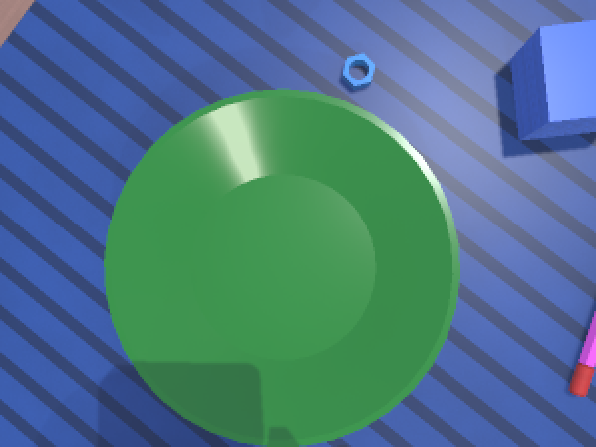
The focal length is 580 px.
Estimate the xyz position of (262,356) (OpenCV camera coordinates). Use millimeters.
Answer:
(-16, 59, 255)

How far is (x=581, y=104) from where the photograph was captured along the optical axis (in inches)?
8.74

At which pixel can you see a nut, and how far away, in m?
(353, 62), 0.260 m

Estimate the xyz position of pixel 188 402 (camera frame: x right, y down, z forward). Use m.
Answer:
(-0.046, 0.076, 0.240)

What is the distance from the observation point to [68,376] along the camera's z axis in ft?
0.867

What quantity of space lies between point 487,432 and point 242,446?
0.359ft

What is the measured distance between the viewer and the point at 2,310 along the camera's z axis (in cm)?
26.8

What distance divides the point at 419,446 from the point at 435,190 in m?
0.113

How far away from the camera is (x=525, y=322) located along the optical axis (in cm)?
25.4

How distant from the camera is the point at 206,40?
0.269m

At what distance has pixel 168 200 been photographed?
0.829ft

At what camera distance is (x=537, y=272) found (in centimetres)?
25.4

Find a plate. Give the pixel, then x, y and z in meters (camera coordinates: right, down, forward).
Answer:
(282, 268), at (-0.007, 0.020, 0.257)

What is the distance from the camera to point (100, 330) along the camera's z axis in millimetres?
264

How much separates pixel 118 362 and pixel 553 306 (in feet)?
0.646

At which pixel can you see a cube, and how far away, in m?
[579,76], 0.223 m
